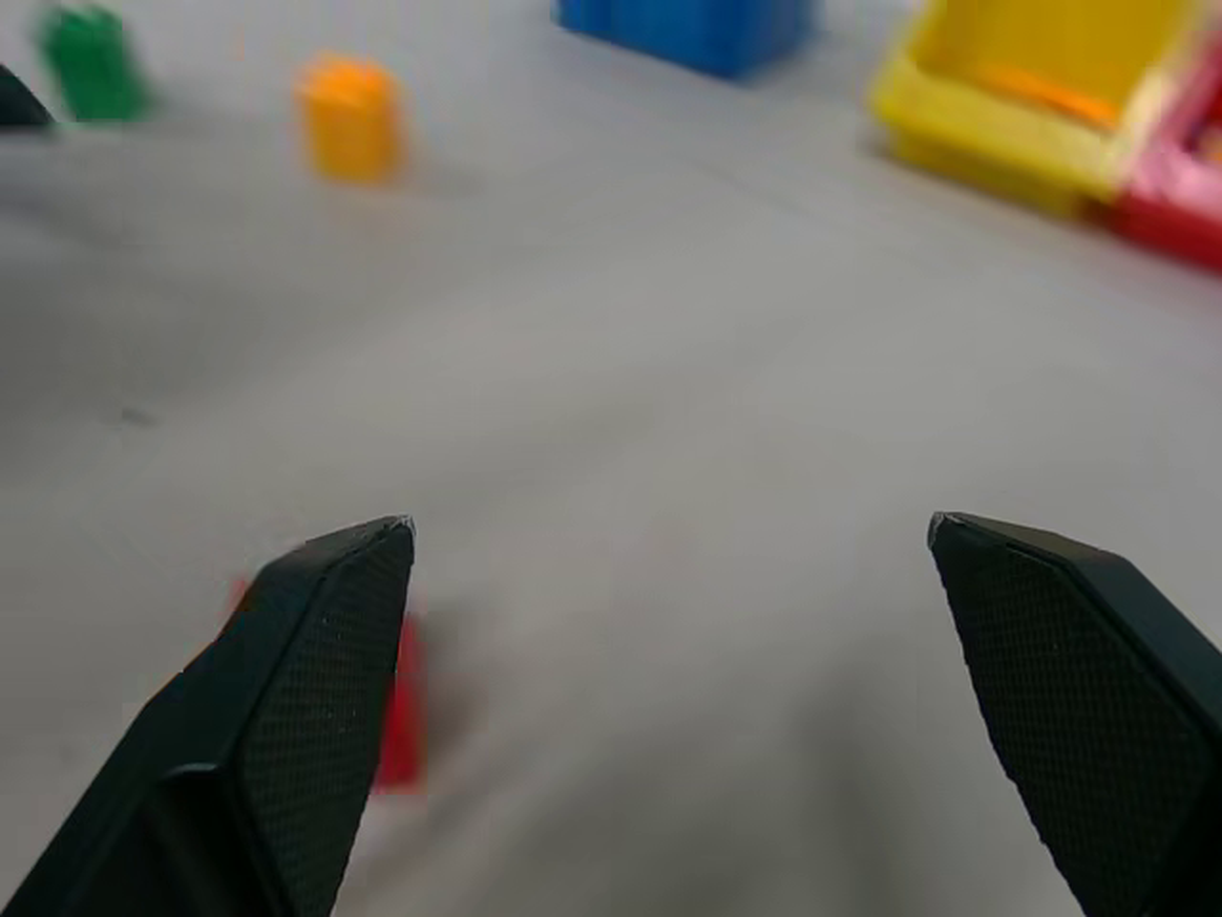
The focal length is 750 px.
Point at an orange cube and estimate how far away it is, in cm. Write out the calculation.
Location: (354, 115)
Opposite edges: (350, 58), (350, 182)
Size in pixels = 182 - 58 = 124 px
True size: about 5.1 cm
Depth = focal length * true size / size in pixels = 750 * 5.1 / 124 = 30.8 cm
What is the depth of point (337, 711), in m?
0.073
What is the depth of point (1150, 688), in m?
0.062
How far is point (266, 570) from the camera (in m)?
0.076
